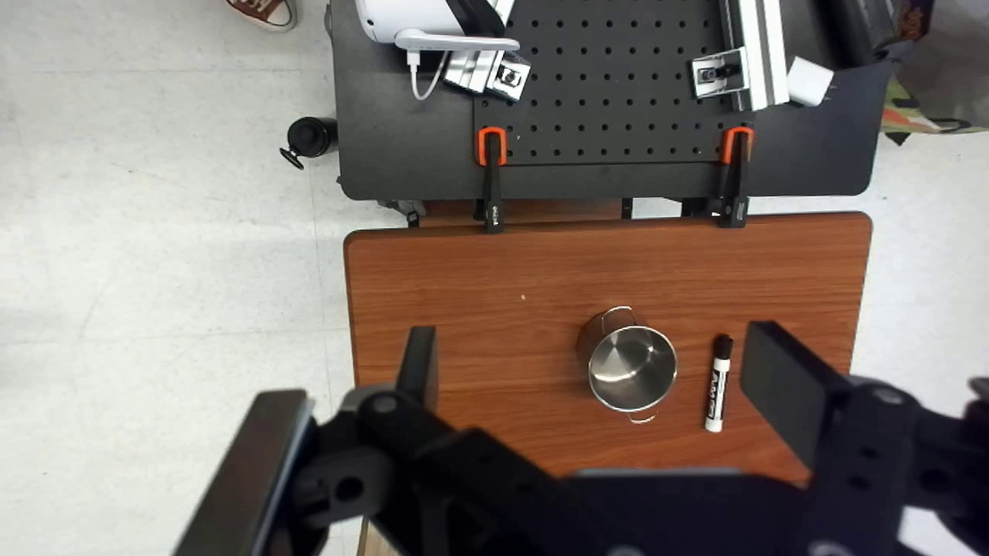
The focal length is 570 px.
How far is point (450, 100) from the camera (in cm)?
59.3
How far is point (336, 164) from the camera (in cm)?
131.9
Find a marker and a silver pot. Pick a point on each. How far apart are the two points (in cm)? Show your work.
Marker: pixel (722, 344), depth ≈ 68.5 cm
Silver pot: pixel (627, 354), depth ≈ 66.9 cm
Offset in the image plane ≈ 12.0 cm
Depth offset = 68.5 - 66.9 = 1.6 cm
Total distance = √(offset in the image plane² + depth offset²) = √(12.0² + 1.6²) = 12.1 cm
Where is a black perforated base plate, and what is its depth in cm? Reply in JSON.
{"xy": [609, 110], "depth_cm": 60.8}
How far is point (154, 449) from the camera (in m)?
1.463
